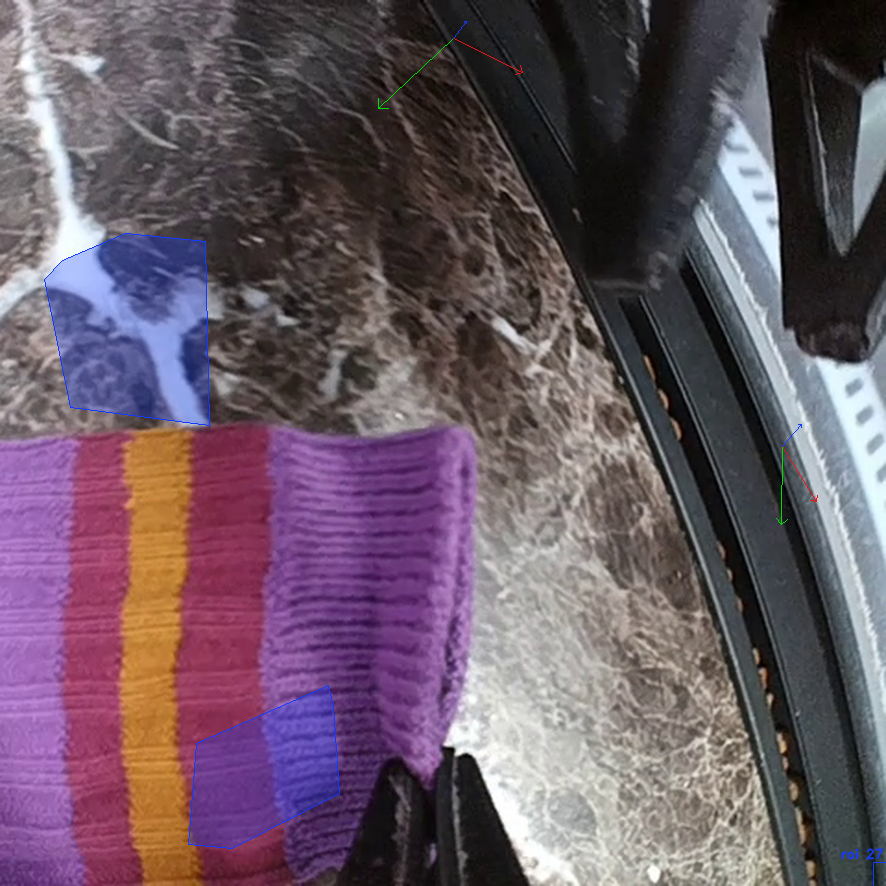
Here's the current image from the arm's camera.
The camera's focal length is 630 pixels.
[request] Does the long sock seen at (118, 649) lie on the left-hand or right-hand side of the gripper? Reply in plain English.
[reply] To bring the tool in line with the long sock seen at (118, 649), nudge it left.
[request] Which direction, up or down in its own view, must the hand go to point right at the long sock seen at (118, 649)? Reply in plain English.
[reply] Judging by the wrist camera, the tool tip reaches alignment with the long sock seen at (118, 649) by moving up.
